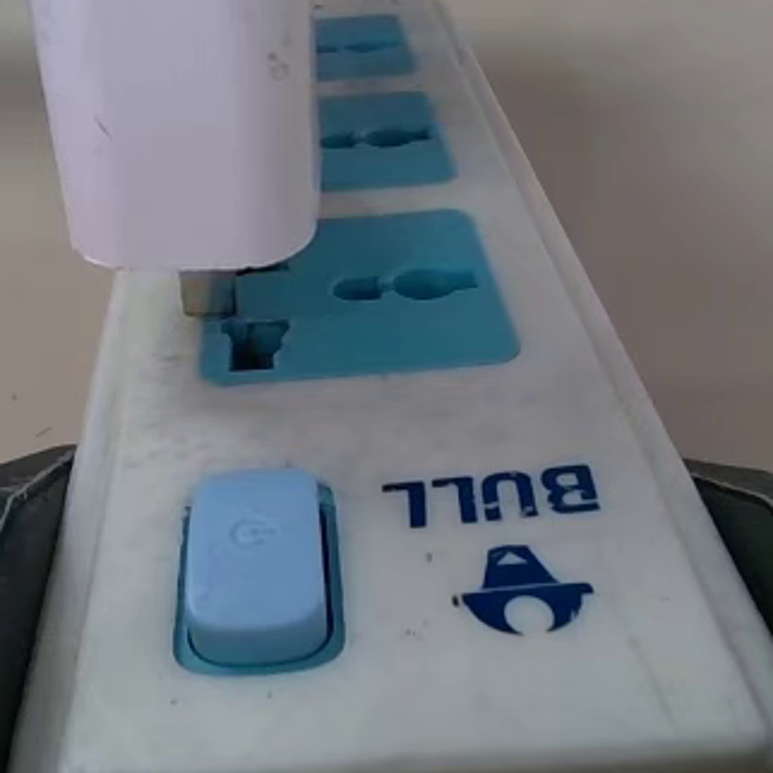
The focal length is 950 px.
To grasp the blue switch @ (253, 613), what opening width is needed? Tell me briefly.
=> It measures about 11 mm.
